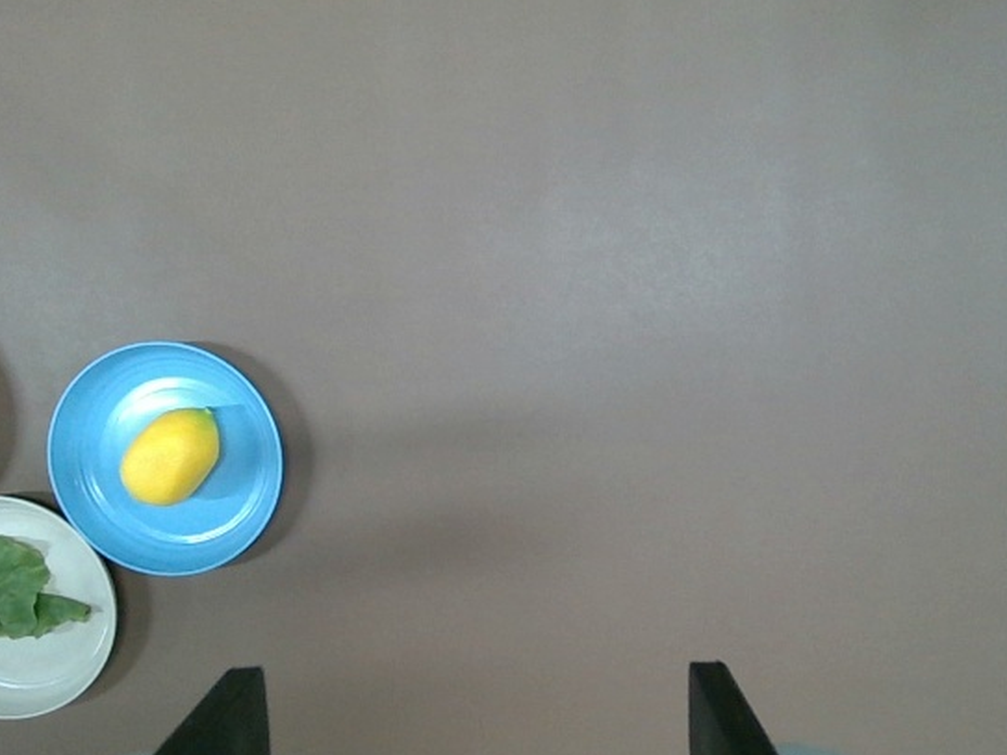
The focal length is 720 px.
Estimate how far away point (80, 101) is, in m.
0.583
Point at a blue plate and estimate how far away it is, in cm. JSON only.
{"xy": [101, 507], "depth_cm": 59.7}
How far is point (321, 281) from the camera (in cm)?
58.8
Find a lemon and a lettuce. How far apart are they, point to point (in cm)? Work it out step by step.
Lemon: at (171, 457), depth ≈ 54.2 cm
Lettuce: at (2, 588), depth ≈ 59.5 cm
Difference in the image plane ≈ 20.4 cm
Depth difference = 59.5 − 54.2 = 5.3 cm
Total distance = √(difference in the image plane² + depth difference²) = √(20.4² + 5.3²) = 21.1 cm
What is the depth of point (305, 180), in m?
0.581
